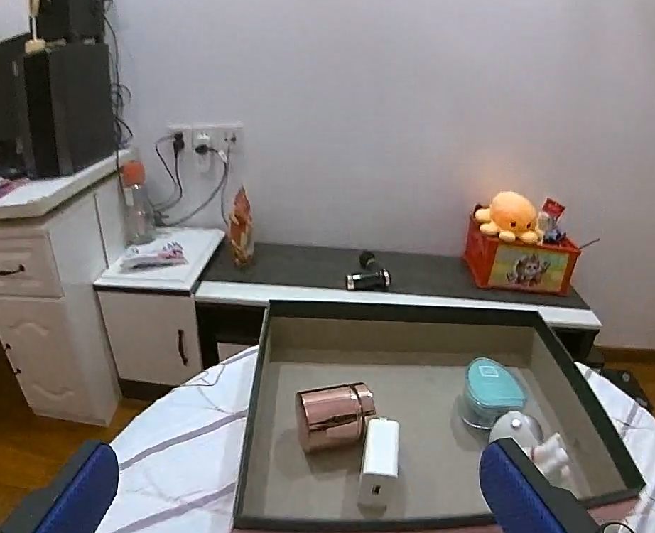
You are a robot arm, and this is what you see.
Q1. Estimate the distance from the camera to the spot at (486,403).
A1. About 32.8 centimeters.

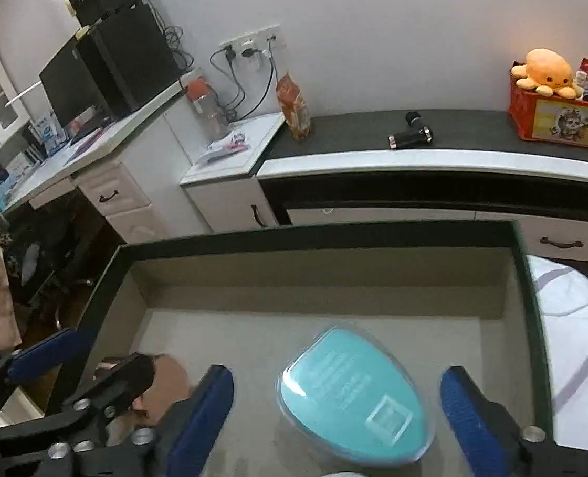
Q2. Estimate the distance from the camera to the spot at (222,138).
A2. About 120.3 centimeters.

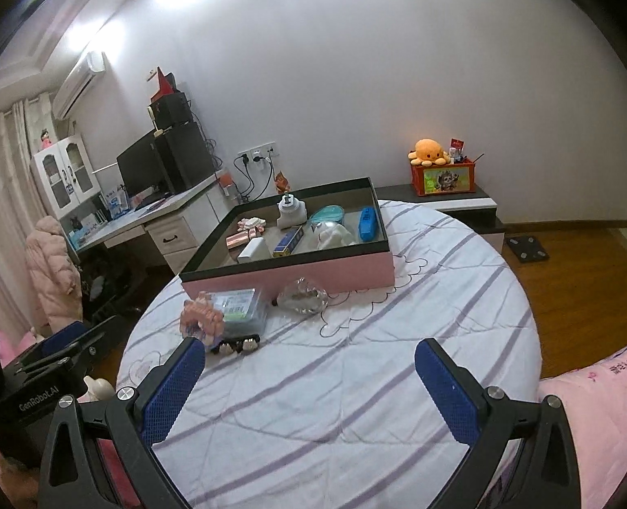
Q3. Estimate the distance from the camera to the spot at (461,327).
A3. About 20.2 centimeters.

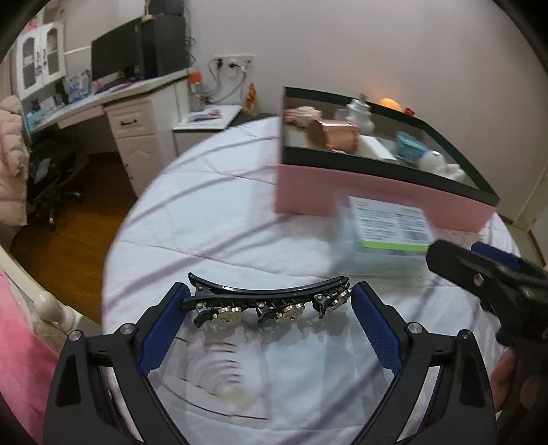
Q4. Estimate the distance from the camera to the spot at (121,148).
A4. About 88.6 centimeters.

